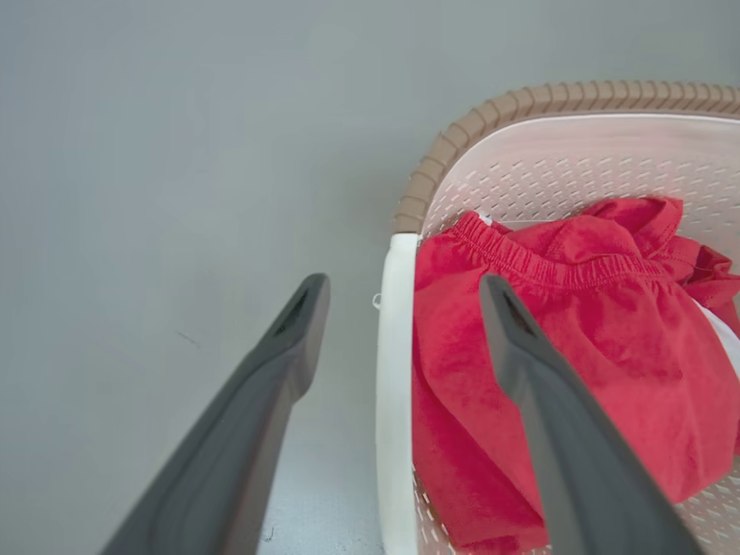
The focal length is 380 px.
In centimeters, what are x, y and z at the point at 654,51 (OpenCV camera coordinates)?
(24.6, -19.6, 29.7)

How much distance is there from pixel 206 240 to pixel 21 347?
13.2cm

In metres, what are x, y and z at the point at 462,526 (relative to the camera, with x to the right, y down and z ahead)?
(0.043, 0.115, 0.173)

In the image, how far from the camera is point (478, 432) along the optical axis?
0.548 feet

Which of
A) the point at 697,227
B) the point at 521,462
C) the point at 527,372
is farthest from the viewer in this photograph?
the point at 697,227

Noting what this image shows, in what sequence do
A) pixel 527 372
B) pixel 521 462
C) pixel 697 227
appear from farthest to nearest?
pixel 697 227 → pixel 521 462 → pixel 527 372

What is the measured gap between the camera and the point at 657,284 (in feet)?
0.619

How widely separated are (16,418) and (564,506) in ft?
1.043

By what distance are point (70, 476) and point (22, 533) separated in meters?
0.049

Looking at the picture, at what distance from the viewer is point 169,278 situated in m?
0.253

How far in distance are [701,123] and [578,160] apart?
5.3 cm

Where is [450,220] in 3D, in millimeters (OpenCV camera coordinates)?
(47, -33, 218)

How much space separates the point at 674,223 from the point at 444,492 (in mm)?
198

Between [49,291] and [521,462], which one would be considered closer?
[521,462]

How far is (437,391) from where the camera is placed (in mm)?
173

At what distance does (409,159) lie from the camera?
270 millimetres

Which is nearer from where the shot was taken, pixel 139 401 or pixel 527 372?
pixel 527 372

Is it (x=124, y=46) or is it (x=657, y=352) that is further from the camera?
(x=124, y=46)

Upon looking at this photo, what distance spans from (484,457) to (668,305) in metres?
0.123

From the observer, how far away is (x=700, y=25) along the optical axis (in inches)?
11.96

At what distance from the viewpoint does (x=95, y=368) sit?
24.7 cm

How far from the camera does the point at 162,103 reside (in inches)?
10.09

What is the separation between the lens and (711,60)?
0.994 feet
